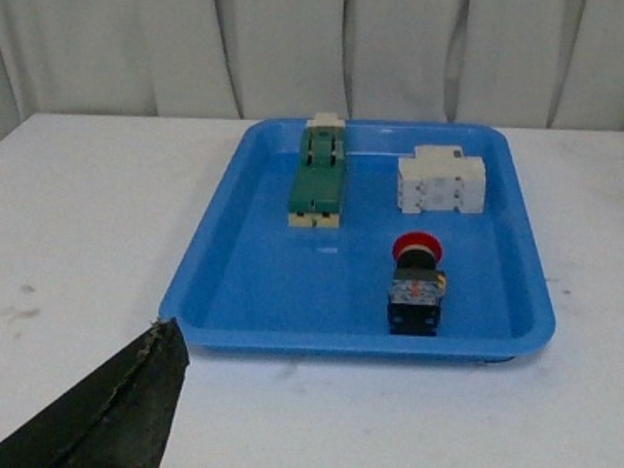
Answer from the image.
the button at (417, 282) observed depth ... 18 inches
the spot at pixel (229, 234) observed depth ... 22 inches
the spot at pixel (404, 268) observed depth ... 19 inches
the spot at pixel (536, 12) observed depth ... 25 inches
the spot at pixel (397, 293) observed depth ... 18 inches
